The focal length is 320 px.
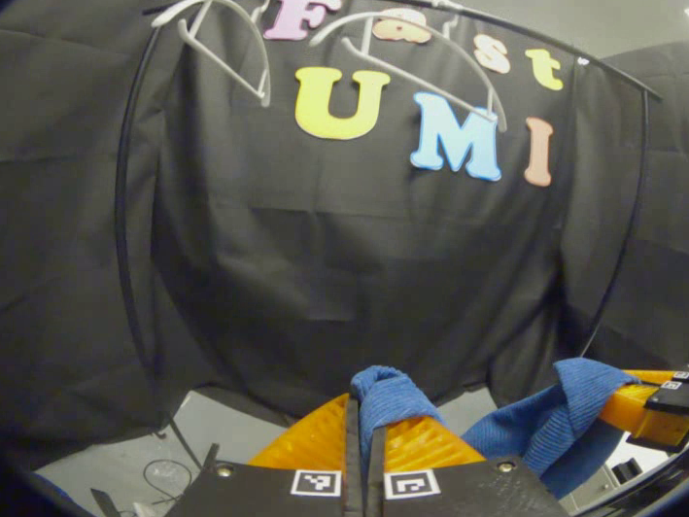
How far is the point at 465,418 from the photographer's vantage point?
957 millimetres

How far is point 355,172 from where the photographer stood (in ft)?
2.927

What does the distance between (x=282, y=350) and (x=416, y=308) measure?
47.8 cm

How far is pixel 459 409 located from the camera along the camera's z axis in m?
1.008

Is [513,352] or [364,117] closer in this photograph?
[364,117]

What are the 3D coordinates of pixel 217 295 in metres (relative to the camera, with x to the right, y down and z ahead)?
(-0.423, 0.147, 0.968)

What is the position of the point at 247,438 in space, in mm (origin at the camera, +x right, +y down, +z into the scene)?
(-351, 741, 903)

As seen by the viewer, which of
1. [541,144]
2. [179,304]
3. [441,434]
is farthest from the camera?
[179,304]

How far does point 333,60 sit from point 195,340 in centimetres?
126.4

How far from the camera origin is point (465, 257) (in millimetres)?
964

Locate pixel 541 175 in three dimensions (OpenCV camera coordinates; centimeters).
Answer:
(69.1, -31.8, 89.3)

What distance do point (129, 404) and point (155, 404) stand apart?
0.438 ft

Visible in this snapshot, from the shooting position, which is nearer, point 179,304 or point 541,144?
point 541,144

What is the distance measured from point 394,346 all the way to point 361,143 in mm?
759

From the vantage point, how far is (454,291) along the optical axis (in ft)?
3.252

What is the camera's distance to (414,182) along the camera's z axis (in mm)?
904

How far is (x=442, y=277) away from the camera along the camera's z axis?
3.190ft

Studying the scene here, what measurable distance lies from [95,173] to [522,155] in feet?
4.572

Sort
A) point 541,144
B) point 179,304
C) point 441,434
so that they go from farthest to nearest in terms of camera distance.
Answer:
point 179,304, point 541,144, point 441,434

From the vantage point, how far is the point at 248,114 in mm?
863

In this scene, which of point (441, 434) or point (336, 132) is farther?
point (336, 132)

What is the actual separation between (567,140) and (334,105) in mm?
874

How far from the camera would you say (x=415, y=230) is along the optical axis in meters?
0.931
